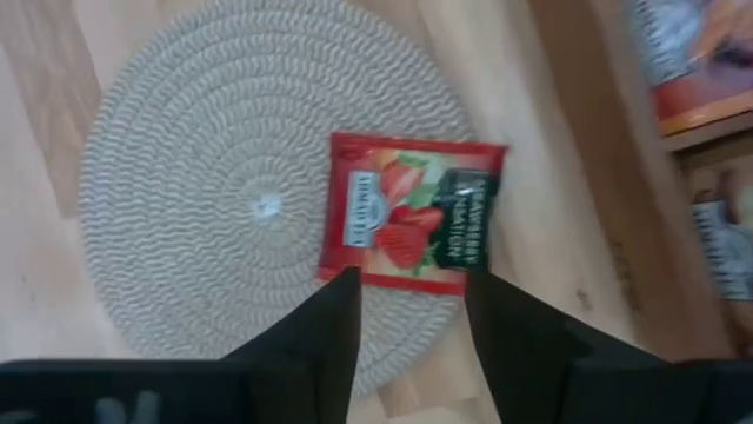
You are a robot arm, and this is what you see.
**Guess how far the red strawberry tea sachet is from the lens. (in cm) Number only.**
16.1

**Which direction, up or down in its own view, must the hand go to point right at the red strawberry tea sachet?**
up

